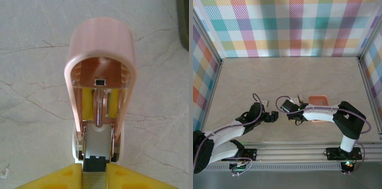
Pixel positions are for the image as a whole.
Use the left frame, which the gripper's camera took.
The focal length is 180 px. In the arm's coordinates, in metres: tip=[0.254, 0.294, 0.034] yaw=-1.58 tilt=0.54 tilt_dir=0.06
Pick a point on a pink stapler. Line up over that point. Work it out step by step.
Pink stapler: pixel (101, 49)
Spot straight below the gripper: (93, 172)
Offset right in the image ≈ 0.005 m
Offset up in the image ≈ 0.047 m
Image right, in the arm's axes = (cos(yaw), sin(yaw)) = (cos(-1.58), sin(-1.58)) = (-0.009, -1.000)
Image up, in the arm's axes = (-sin(yaw), cos(yaw)) = (1.000, -0.009)
Move = offset right × image right + offset up × image up = 0.005 × (-0.009, -1.000) + 0.047 × (1.000, -0.009) = (0.047, -0.005) m
Goal = tip + move = (0.254, 0.294) + (0.047, -0.005) = (0.301, 0.289) m
Length of the move = √(0.047² + (-0.005)²) = 0.047 m
Lined up to begin with (within 0.02 m)? 0.047 ≥ 0.02, so no
